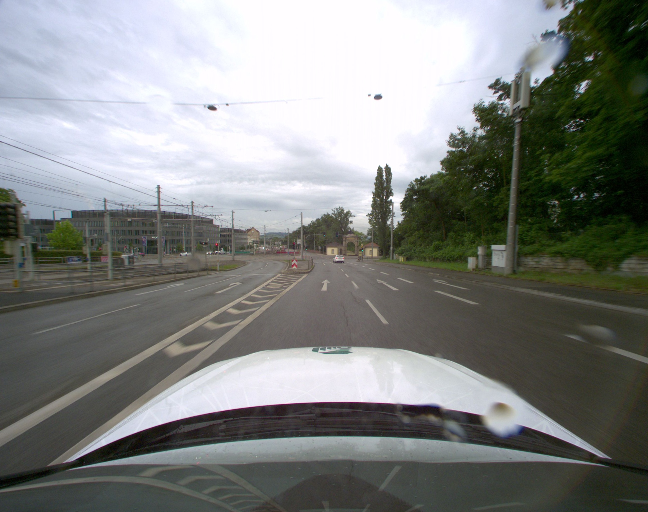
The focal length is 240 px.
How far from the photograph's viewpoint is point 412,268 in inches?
925

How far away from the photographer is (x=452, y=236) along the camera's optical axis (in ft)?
88.0

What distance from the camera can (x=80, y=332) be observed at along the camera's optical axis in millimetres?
5163

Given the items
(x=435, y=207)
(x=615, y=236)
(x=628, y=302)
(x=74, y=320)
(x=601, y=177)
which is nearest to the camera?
(x=74, y=320)

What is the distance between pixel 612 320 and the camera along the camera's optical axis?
5493 millimetres

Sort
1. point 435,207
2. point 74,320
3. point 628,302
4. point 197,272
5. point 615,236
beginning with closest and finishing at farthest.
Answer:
point 74,320, point 628,302, point 615,236, point 197,272, point 435,207

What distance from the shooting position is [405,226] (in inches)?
2071

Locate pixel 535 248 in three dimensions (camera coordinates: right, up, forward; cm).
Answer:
(1236, 36, 1447)

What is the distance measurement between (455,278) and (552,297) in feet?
22.1

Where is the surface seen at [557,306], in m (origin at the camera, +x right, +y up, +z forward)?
(6.67, -1.49, 7.05)

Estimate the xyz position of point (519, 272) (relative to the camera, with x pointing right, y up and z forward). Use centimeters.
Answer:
(1125, -106, 1430)

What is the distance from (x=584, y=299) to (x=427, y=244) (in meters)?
27.0

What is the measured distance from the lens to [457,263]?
21809 mm

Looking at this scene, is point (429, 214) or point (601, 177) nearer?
point (601, 177)

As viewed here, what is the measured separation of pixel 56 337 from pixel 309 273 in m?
16.3

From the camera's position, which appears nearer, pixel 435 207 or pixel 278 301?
pixel 278 301

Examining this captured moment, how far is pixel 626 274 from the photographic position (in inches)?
393

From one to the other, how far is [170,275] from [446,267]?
75.5ft

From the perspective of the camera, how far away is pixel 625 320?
5490 mm

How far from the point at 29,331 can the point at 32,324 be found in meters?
0.87

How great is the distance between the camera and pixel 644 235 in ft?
32.3

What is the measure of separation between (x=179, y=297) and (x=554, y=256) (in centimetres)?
1868

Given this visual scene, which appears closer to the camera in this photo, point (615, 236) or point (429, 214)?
point (615, 236)
